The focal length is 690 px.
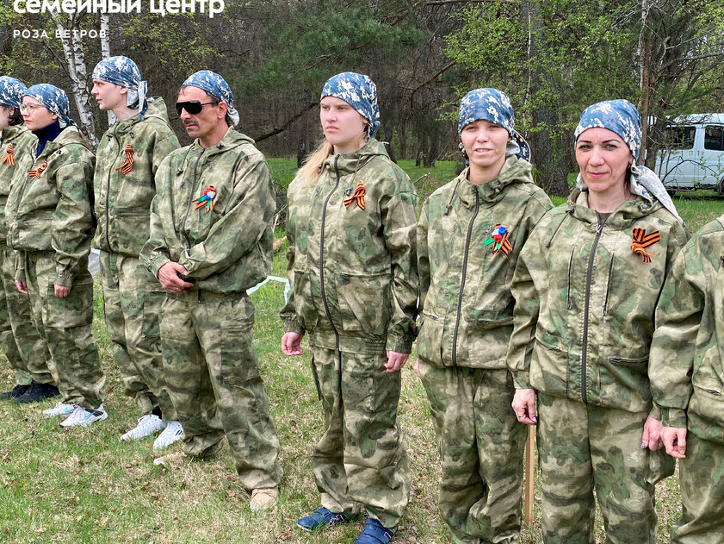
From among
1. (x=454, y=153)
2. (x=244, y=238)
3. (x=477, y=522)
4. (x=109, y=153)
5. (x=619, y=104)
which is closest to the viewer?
(x=619, y=104)

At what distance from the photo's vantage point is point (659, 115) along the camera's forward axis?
999 centimetres

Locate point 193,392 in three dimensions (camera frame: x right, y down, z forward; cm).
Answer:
(-108, 77, 440)

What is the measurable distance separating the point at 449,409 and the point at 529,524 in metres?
1.10

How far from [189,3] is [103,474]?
14952 millimetres

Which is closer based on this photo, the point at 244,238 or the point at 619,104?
the point at 619,104

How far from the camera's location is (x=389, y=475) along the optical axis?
3688 millimetres

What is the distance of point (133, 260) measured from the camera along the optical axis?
479 centimetres

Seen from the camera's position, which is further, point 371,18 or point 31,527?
point 371,18

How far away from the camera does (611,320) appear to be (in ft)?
8.59

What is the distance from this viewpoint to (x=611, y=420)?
2.66 m

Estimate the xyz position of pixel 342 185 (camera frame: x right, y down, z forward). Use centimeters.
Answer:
(-10, -43, 346)

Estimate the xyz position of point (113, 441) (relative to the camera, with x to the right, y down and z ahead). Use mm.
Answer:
(-1817, 1242, 5033)

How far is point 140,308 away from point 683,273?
11.6 ft

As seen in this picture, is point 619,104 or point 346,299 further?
point 346,299

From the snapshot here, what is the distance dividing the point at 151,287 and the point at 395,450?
2.13 meters

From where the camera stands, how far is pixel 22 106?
5.29 meters

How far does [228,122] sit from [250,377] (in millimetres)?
1556

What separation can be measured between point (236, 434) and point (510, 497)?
1.76m

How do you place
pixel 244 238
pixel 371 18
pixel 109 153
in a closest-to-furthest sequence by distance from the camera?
1. pixel 244 238
2. pixel 109 153
3. pixel 371 18

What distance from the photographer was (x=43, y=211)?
5.24 meters

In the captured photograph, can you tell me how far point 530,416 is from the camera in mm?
2881

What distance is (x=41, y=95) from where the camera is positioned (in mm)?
5320
